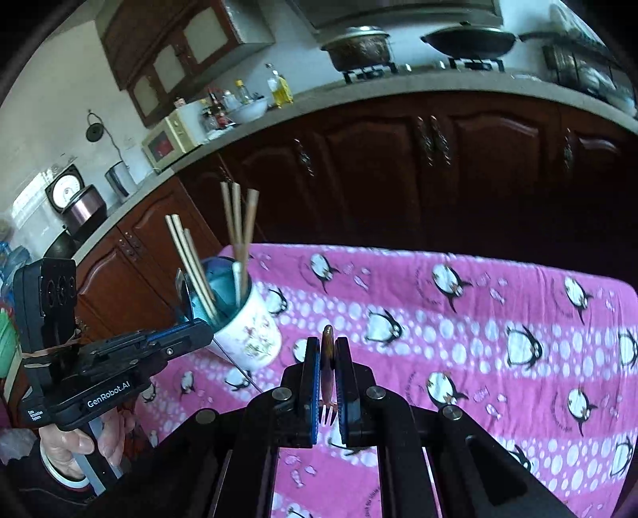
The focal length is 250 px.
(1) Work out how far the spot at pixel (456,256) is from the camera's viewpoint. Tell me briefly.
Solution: Depth: 29.5 cm.
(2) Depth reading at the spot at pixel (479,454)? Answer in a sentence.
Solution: Its depth is about 4.7 cm.
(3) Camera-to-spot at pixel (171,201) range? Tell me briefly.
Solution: 105.5 cm or so.
